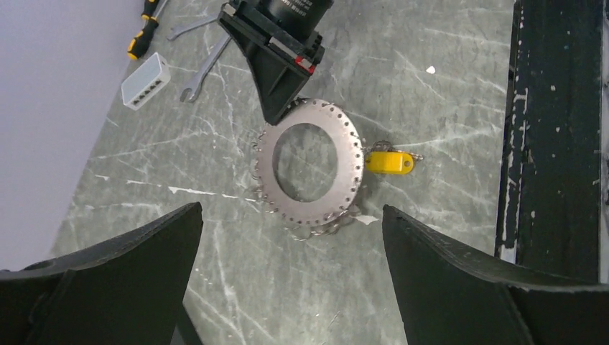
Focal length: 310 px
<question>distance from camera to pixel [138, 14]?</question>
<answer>27.0 in.</answer>
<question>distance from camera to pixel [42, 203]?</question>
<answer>22.3 in.</answer>
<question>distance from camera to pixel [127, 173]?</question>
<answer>21.3 in.</answer>
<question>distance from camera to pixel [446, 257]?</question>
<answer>3.3 in.</answer>
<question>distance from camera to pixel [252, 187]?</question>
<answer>15.7 in.</answer>
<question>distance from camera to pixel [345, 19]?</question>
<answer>16.6 in.</answer>
